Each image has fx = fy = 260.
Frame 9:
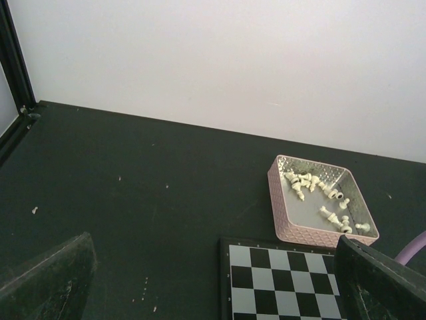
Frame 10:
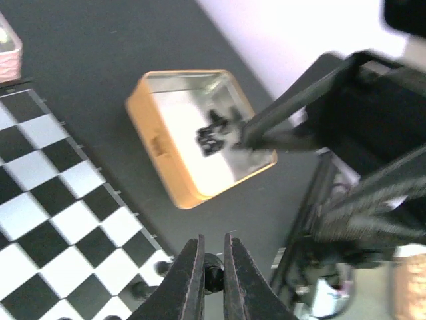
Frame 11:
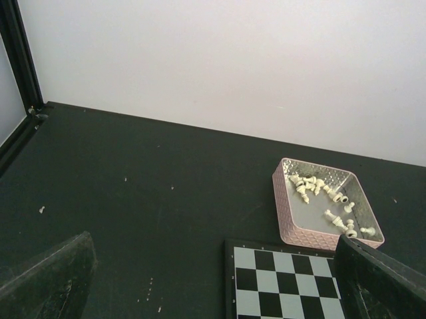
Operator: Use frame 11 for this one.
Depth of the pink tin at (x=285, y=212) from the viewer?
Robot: 45.9cm.
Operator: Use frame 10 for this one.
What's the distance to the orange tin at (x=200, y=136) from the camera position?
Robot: 42.5cm.
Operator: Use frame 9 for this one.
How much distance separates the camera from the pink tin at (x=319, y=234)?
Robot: 43.2cm.
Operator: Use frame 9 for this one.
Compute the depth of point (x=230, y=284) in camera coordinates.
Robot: 36.4cm.
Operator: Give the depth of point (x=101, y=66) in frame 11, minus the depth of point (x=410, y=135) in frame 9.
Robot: -16.0cm.
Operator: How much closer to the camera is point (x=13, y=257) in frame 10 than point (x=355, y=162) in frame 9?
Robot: 46.7cm.
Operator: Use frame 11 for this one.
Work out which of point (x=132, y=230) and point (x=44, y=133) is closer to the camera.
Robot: Point (x=132, y=230).
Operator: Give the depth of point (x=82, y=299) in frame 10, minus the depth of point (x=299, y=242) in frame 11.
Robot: -21.2cm.
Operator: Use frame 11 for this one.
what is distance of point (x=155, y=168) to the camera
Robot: 50.9cm.
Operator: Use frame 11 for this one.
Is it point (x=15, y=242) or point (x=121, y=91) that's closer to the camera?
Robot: Point (x=15, y=242).
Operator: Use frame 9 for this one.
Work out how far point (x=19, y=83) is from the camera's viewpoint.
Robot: 53.5cm.
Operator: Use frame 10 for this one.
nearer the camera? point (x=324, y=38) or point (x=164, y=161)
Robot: Point (x=164, y=161).
